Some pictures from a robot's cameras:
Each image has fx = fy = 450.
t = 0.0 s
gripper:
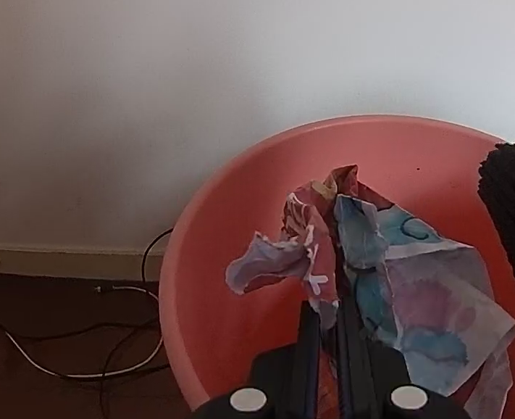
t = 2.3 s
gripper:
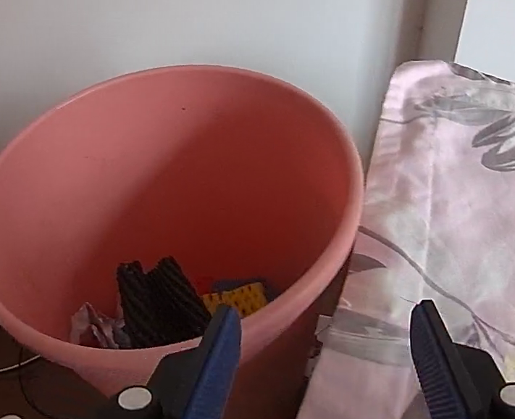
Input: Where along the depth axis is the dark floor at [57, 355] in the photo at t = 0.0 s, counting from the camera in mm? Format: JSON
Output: {"value_mm": 716}
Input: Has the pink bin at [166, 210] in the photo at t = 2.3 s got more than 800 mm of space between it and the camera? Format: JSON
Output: {"value": false}
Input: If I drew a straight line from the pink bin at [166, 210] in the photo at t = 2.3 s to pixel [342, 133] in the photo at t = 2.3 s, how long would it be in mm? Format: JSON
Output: {"value_mm": 181}
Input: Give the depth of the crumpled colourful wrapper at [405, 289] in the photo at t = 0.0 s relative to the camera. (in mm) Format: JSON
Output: {"value_mm": 126}
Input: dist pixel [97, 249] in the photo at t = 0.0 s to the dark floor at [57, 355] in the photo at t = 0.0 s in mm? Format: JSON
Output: {"value_mm": 212}
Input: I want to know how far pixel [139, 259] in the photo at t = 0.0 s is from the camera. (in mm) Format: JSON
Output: {"value_mm": 800}
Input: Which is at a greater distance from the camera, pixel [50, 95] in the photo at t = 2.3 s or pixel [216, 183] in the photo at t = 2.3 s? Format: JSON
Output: {"value": "pixel [50, 95] in the photo at t = 2.3 s"}
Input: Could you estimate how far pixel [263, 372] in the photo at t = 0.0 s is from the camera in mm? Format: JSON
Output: {"value_mm": 93}
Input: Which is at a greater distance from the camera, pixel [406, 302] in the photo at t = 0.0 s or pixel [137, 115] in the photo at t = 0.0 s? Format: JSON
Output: {"value": "pixel [137, 115] in the photo at t = 0.0 s"}
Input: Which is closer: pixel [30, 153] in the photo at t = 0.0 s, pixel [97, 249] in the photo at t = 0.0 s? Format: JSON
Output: {"value": "pixel [30, 153] in the photo at t = 0.0 s"}
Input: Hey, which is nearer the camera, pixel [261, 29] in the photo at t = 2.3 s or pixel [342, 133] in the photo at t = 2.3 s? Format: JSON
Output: {"value": "pixel [342, 133] in the photo at t = 2.3 s"}
